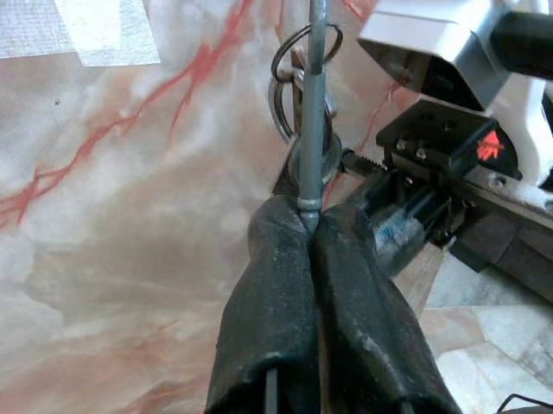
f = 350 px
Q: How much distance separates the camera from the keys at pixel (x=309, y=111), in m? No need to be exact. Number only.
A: 0.08
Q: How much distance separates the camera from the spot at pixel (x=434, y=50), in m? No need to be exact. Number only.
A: 0.10
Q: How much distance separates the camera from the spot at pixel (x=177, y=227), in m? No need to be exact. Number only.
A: 0.23
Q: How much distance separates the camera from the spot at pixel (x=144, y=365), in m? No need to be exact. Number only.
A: 0.27
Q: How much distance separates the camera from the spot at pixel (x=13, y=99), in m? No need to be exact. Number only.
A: 0.15
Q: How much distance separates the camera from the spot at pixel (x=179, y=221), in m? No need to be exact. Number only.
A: 0.23
